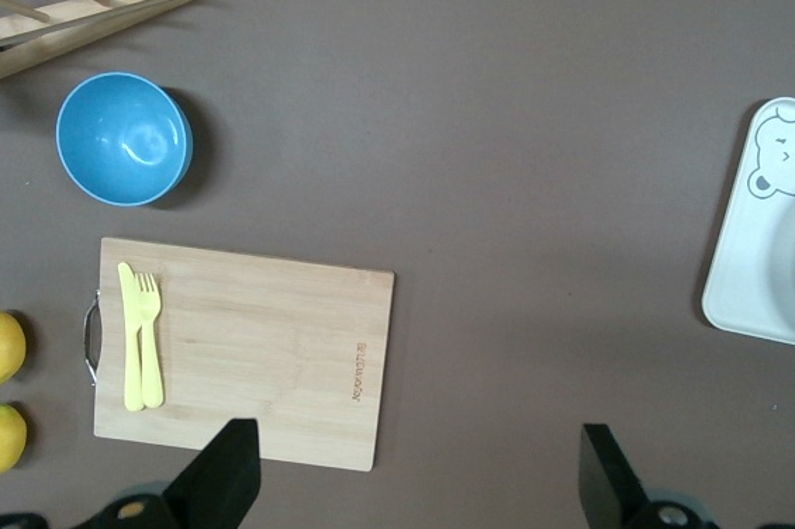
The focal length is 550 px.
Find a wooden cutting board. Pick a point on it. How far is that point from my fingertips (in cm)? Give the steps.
Where the fingertips would meet: at (420, 454), depth ≈ 16.4 cm
Wooden cutting board: at (276, 341), depth ≈ 62.0 cm
Forward = object depth - fingertip depth = 62.0 - 16.4 = 45.6 cm
Right of the fingertips ≈ -19.3 cm
Down from the fingertips ≈ 4.4 cm
Straight-line distance = √(forward² + right² + down²) = √(45.6² + (-19.3)² + 4.4²) = 49.7 cm
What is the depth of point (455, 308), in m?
0.63
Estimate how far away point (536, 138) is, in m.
0.60
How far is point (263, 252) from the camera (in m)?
0.62
